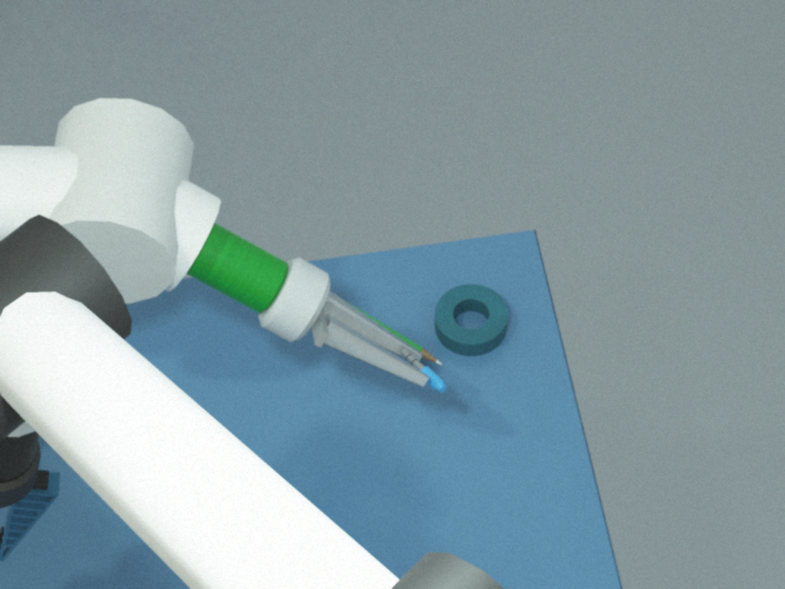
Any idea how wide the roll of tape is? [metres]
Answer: ~0.06 m
